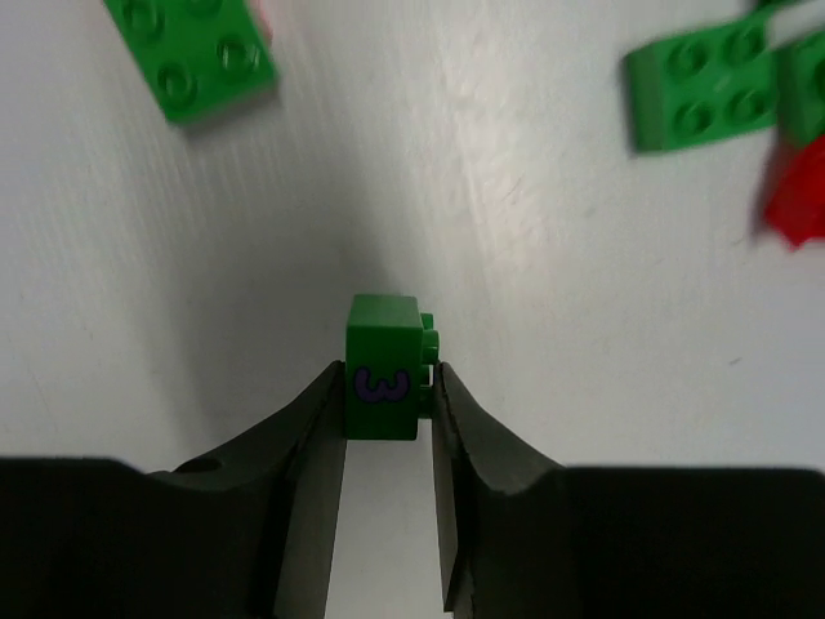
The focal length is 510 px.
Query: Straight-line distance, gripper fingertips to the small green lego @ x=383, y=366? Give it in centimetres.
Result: roughly 2.3 cm
